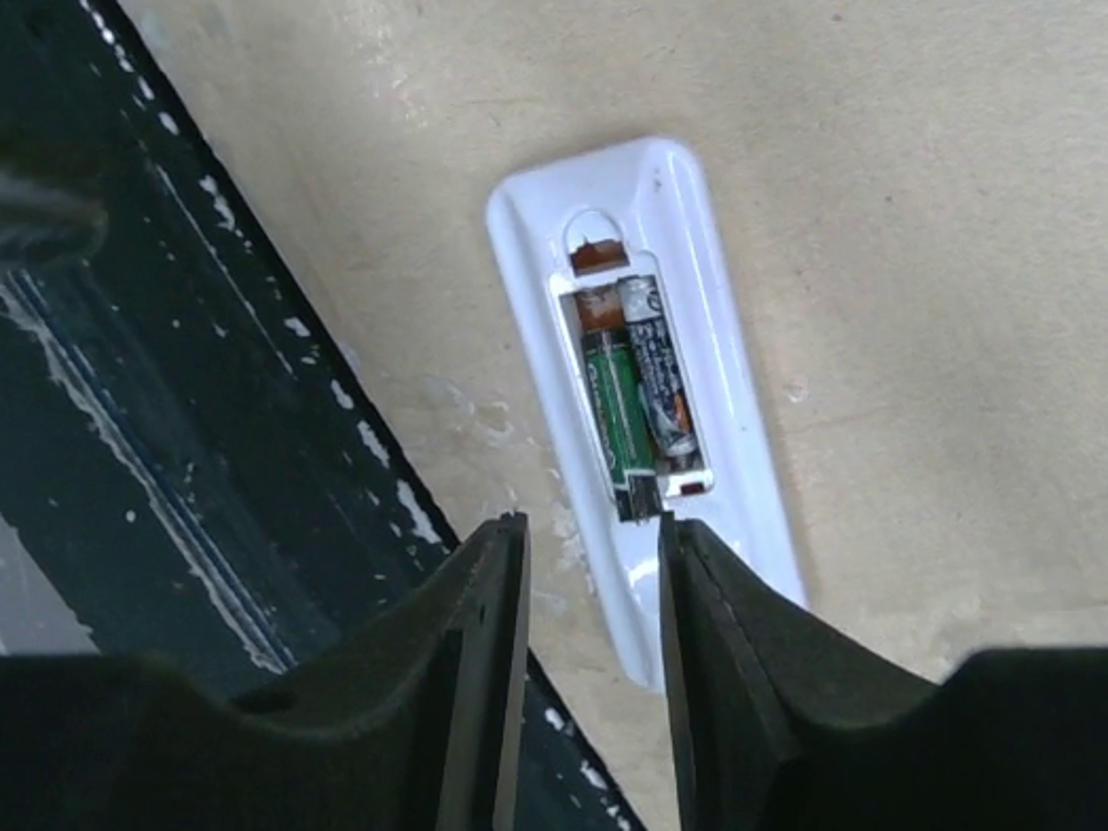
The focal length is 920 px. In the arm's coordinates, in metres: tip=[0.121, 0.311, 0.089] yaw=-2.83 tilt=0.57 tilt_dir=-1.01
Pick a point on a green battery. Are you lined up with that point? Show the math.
Green battery: at (612, 373)
Where the gripper would land: (638, 408)
Gap right in the picture ≈ -0.006 m
Gap up in the picture ≈ 0.007 m
Picture right, in the arm's axes = (cos(yaw), sin(yaw)) = (cos(-2.83), sin(-2.83)) = (-0.952, -0.307)
Picture up, in the arm's axes = (-sin(yaw), cos(yaw)) = (0.307, -0.952)
Move = gap right × picture right + gap up × picture up = -0.006 × (-0.952, -0.307) + 0.007 × (0.307, -0.952) = (0.008, -0.005) m
Goal = tip + move = (0.121, 0.311) + (0.008, -0.005) = (0.129, 0.306) m
Distance to move = √(0.008² + (-0.005)²) = 0.009 m
Lined up (within 0.02 m)? 0.009 < 0.02, so yes
